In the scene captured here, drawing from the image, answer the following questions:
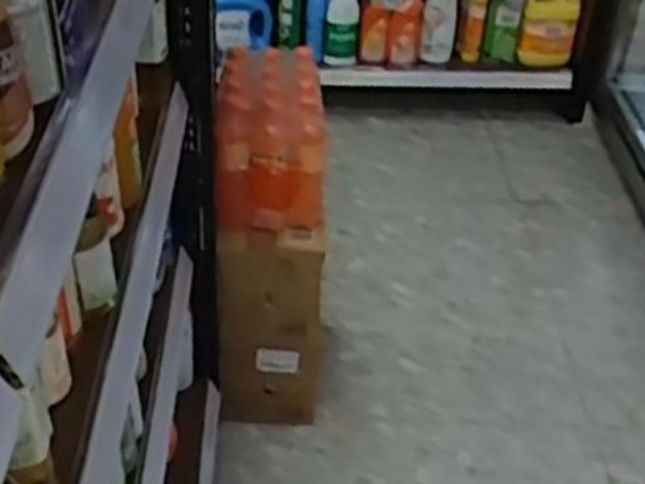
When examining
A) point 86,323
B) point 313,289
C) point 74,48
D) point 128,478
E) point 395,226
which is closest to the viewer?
point 74,48

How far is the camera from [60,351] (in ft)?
2.756

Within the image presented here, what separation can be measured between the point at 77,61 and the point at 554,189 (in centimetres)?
217.0

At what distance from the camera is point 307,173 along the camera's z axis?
1.626 meters

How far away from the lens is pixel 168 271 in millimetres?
1545

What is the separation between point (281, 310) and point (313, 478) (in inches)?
13.65

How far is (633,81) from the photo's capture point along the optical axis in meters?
2.657

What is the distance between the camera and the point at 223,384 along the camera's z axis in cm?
189.3

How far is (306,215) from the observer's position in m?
1.674

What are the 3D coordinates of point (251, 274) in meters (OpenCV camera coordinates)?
(-0.135, 0.062, 1.792)

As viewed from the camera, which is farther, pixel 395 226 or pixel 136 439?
pixel 395 226

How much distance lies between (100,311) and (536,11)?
2110 mm

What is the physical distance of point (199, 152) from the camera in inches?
61.25

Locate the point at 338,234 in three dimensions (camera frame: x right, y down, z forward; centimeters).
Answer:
(4.1, -2.1, 254.0)

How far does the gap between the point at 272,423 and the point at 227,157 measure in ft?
1.978

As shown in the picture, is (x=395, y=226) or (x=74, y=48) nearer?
(x=74, y=48)

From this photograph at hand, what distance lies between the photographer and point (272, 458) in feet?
6.170

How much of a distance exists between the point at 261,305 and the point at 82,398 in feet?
3.020

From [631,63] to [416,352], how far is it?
3.290ft

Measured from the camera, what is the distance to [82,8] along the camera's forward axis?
0.730 metres

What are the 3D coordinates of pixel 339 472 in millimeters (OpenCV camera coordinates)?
(34, 460, 1886)

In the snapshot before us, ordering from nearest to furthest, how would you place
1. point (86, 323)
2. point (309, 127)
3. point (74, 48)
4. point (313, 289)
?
point (74, 48) → point (86, 323) → point (309, 127) → point (313, 289)

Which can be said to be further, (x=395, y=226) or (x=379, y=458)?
(x=395, y=226)
